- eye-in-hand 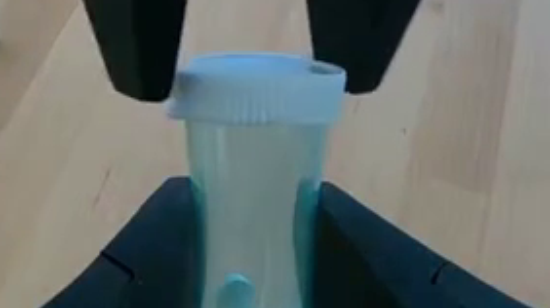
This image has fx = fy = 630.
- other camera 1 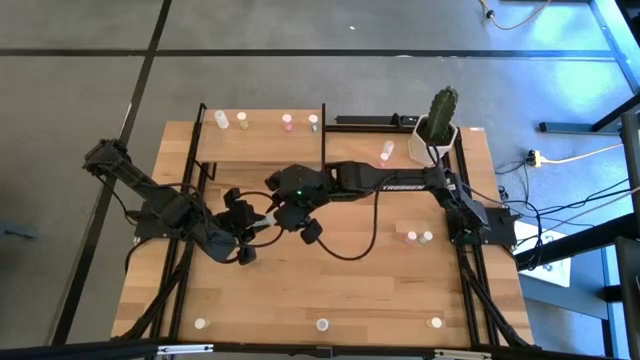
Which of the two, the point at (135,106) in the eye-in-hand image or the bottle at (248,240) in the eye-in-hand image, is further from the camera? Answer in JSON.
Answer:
{"value": "point at (135,106) in the eye-in-hand image"}
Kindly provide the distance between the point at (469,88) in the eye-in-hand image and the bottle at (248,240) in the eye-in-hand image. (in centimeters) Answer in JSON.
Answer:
{"value_cm": 33.8}
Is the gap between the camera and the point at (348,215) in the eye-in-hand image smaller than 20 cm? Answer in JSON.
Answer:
{"value": true}
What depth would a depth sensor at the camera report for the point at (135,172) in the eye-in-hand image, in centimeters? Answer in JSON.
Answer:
{"value_cm": 36.4}
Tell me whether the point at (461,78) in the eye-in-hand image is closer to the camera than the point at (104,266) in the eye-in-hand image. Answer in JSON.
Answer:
{"value": false}
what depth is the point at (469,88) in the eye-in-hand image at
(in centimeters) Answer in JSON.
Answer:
{"value_cm": 40.4}
